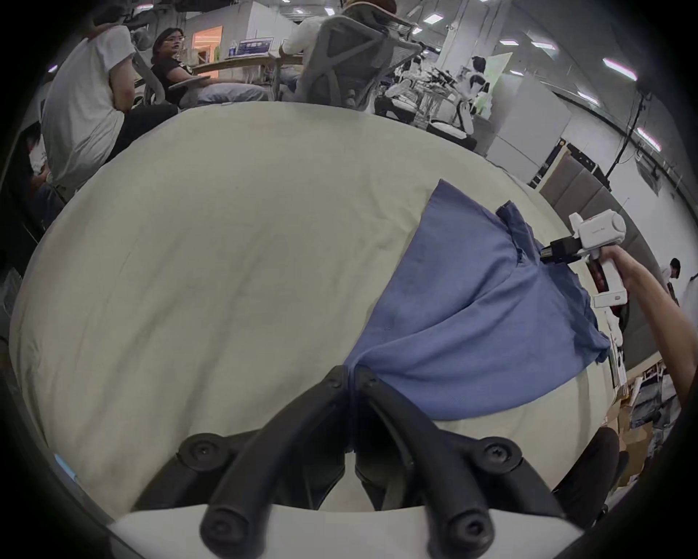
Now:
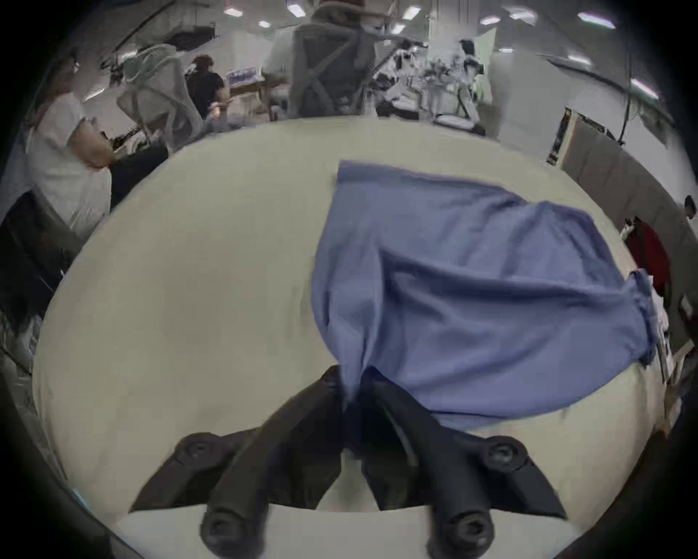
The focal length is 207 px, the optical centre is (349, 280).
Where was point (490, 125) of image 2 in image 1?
[482, 139]
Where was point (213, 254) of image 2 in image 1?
[242, 209]
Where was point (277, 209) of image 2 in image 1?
[298, 182]
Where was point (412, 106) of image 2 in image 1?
[411, 107]
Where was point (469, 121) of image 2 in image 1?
[463, 131]
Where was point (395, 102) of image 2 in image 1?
[394, 100]
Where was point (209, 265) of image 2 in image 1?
[239, 217]
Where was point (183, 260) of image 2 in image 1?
[209, 210]
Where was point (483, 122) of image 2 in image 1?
[476, 135]
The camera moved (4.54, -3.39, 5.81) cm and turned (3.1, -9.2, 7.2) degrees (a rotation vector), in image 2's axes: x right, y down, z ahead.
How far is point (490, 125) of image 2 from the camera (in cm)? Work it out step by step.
Same point in image 1: (482, 139)
Lens distortion: too large to triangulate
Depth by eye ≈ 205.4 cm
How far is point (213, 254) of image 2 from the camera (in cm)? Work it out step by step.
Same point in image 1: (242, 209)
Lens distortion: too large to triangulate
Depth by eye ≈ 20.0 cm
